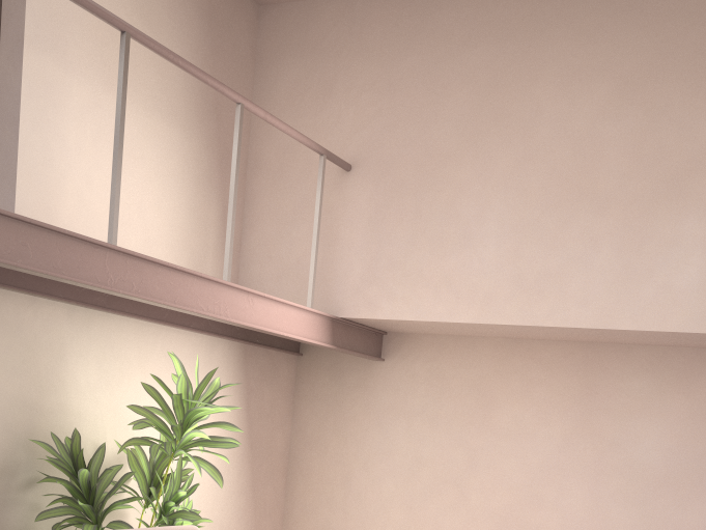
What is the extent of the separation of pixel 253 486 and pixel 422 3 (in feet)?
10.9

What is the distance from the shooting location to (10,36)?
5.29 meters

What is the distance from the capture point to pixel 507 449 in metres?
6.29

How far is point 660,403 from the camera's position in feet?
19.3

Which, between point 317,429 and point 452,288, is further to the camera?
point 317,429

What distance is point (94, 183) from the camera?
561cm

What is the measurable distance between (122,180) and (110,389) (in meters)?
1.19

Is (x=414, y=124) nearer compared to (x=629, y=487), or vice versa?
(x=629, y=487)

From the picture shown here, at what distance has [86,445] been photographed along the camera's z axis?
529cm

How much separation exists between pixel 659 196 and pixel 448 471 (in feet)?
7.49

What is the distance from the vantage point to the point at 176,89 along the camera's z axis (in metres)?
6.26

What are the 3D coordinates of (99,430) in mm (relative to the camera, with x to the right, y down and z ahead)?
(-1446, 923, 5378)

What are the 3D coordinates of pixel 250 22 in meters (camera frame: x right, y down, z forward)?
(-0.66, -1.53, 6.96)

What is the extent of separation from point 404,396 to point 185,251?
1786mm

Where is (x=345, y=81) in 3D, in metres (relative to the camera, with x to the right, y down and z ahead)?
(-0.04, -1.13, 6.62)

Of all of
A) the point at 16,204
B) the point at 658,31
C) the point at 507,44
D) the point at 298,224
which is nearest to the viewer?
the point at 16,204

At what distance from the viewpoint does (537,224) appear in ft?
19.0

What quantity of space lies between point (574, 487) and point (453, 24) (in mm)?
2959

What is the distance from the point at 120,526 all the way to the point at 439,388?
105 inches

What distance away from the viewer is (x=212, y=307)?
517cm

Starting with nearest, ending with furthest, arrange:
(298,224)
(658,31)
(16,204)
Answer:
(16,204)
(658,31)
(298,224)

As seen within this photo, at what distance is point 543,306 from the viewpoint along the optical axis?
5.67m

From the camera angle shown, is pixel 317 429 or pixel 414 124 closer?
pixel 414 124
